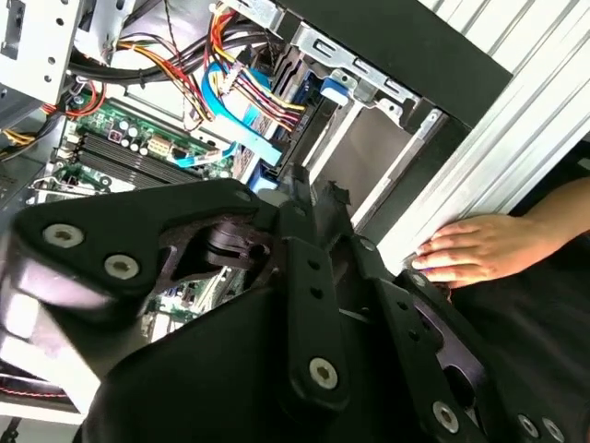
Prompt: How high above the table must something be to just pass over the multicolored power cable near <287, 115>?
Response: The top of the multicolored power cable near <287, 115> is 6.2 inches above the table.

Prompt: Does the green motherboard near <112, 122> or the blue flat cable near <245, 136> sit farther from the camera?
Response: From the camera's viewpoint, the farther of the green motherboard near <112, 122> and the blue flat cable near <245, 136> is the green motherboard.

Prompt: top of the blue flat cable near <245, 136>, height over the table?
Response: Measured up from the table, the highest point of the blue flat cable near <245, 136> is at 8.0 inches.

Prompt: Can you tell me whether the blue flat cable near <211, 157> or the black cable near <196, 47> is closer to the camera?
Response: Between the blue flat cable near <211, 157> and the black cable near <196, 47>, the one more in the foreground is the black cable.

